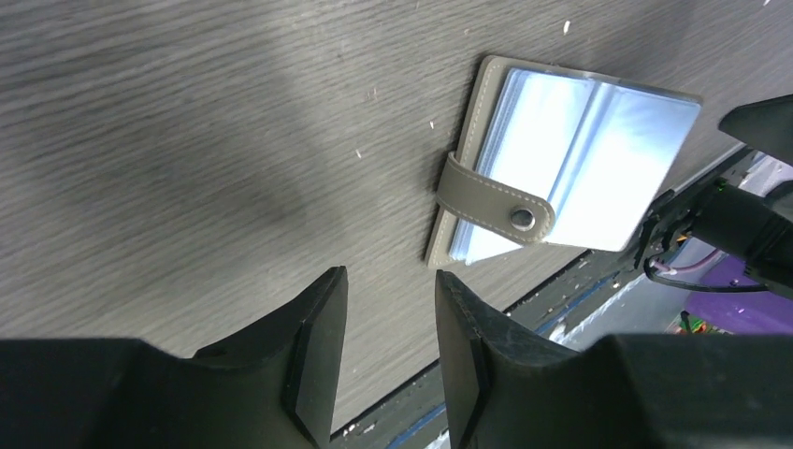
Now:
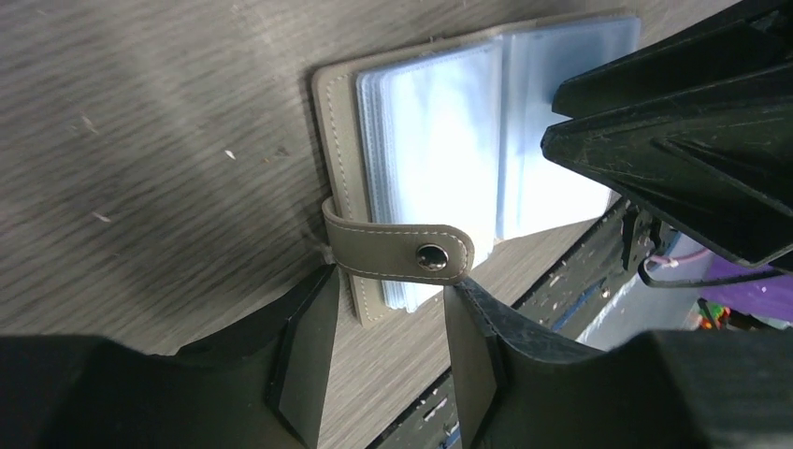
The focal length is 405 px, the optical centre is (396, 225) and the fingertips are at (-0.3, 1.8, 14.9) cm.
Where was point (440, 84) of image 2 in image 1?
[554, 94]
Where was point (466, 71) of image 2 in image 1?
[570, 93]
